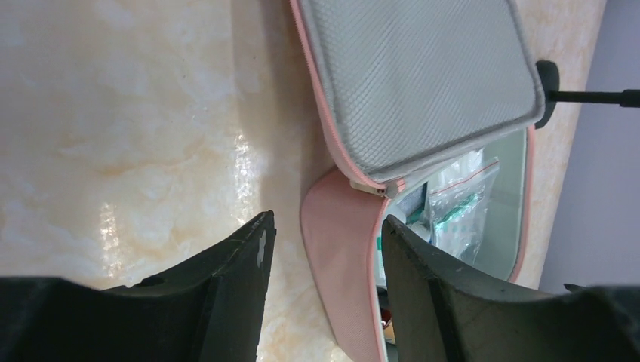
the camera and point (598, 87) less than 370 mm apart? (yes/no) no
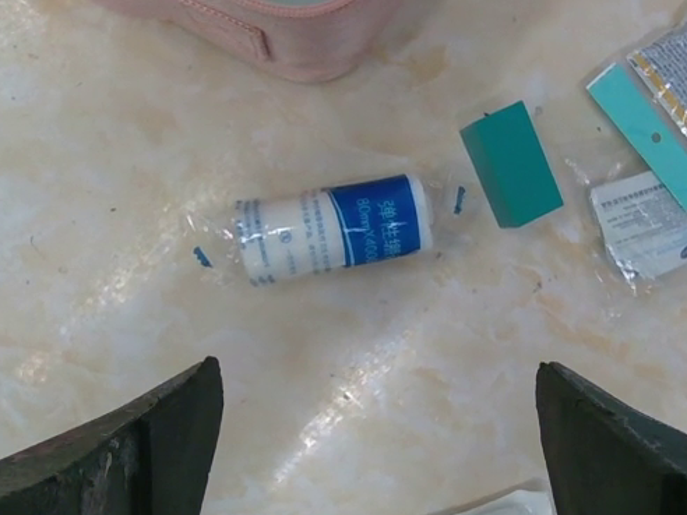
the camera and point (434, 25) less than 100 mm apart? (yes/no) no
